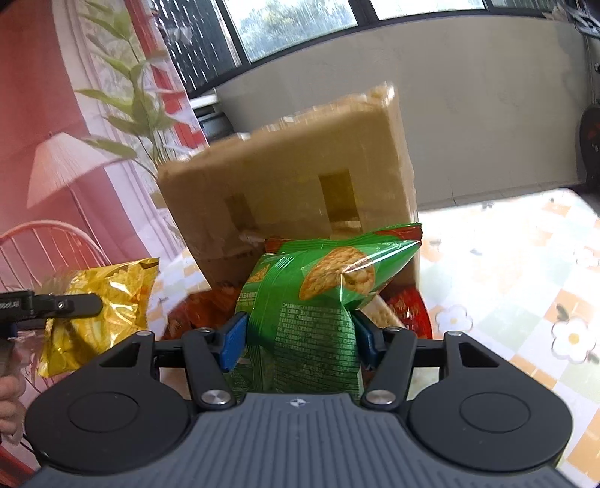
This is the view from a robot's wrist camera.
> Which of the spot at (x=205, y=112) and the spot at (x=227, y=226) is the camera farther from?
spot at (x=205, y=112)
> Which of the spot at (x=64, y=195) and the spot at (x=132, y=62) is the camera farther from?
spot at (x=132, y=62)
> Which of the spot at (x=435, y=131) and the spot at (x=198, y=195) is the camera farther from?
spot at (x=435, y=131)
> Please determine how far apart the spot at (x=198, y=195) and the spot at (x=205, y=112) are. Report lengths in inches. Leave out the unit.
47.8
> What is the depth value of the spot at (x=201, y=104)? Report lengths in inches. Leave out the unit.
48.1
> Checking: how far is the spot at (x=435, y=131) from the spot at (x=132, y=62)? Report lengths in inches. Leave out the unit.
52.6
